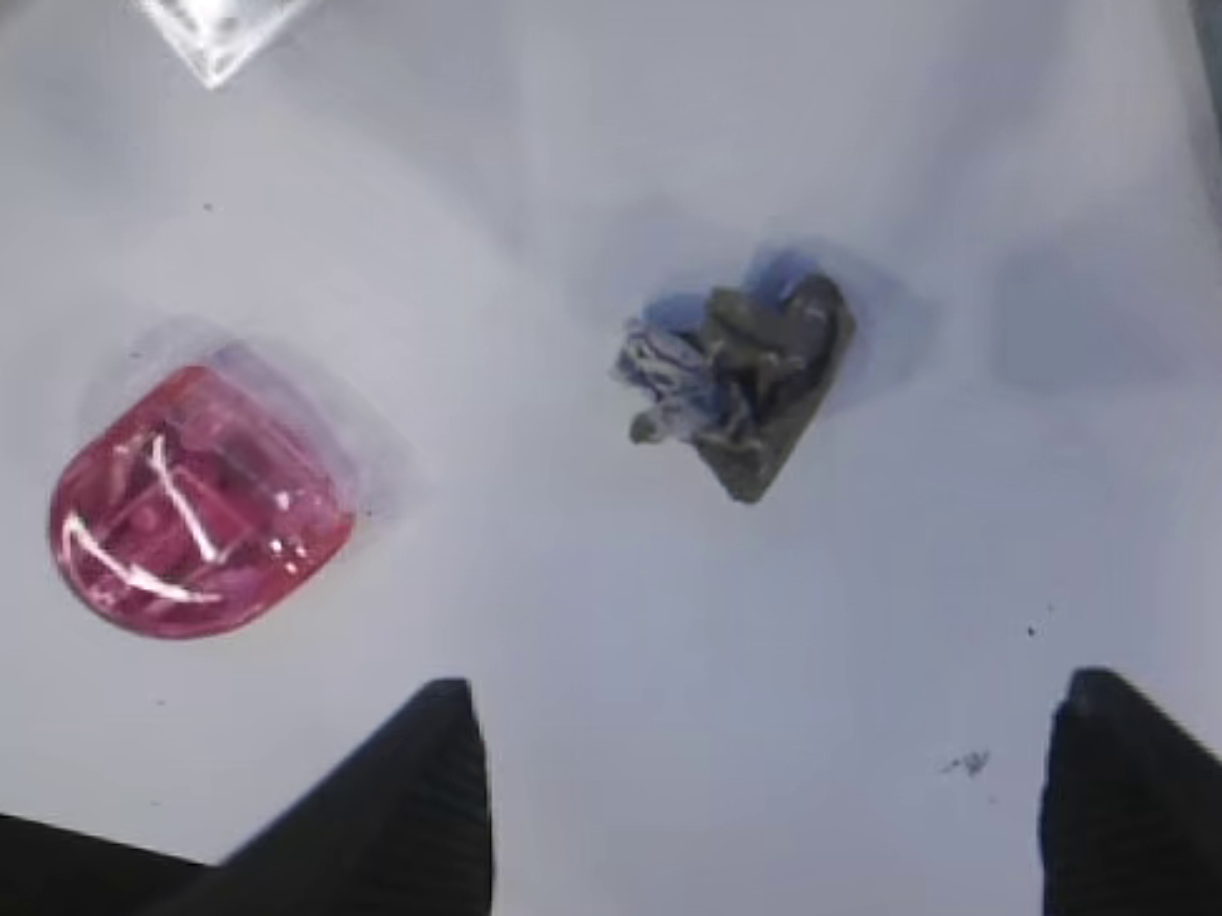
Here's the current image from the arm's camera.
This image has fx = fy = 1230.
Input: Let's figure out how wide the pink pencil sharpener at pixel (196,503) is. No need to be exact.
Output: roughly 0.04 metres
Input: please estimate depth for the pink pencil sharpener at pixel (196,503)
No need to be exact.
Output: 0.19 metres or so.
